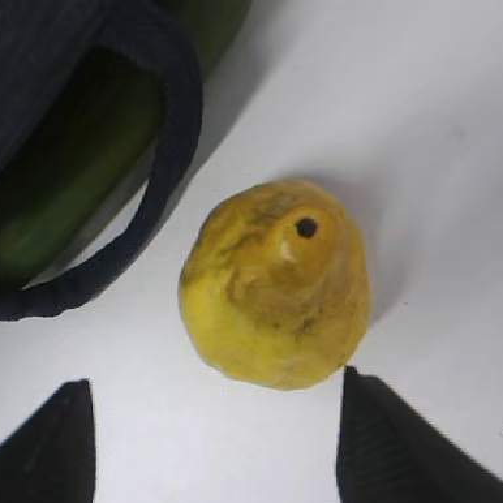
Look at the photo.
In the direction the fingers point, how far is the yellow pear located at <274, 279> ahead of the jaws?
Still 82 millimeters.
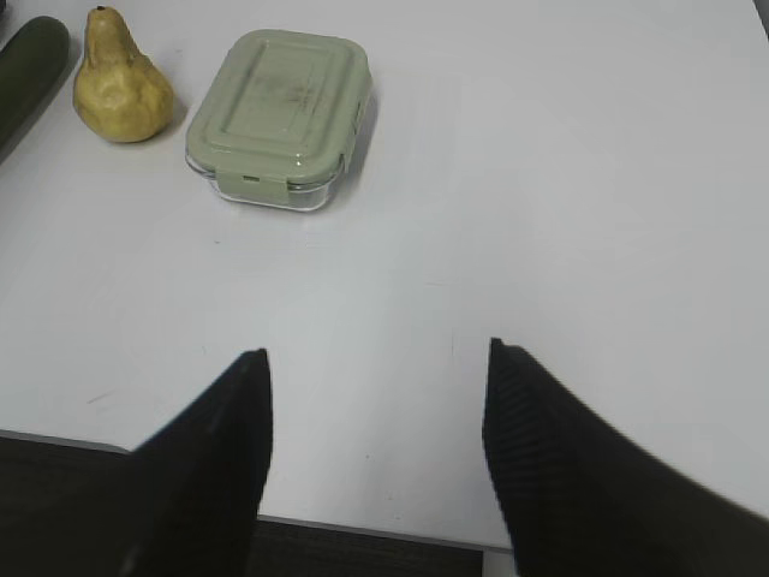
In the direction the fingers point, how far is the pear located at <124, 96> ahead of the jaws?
Still 330 millimeters.
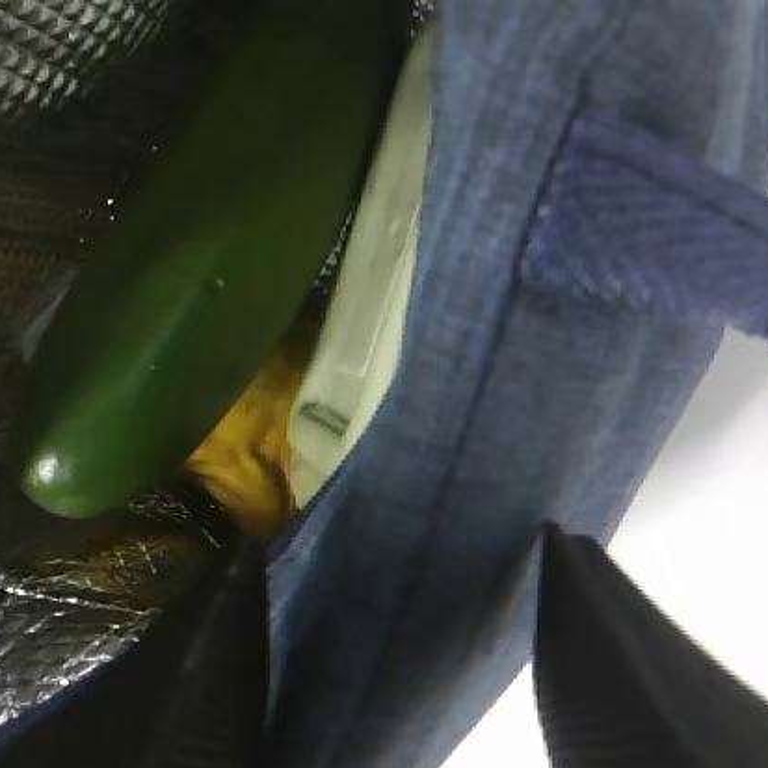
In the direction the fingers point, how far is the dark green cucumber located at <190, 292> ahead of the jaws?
Still 77 millimeters.
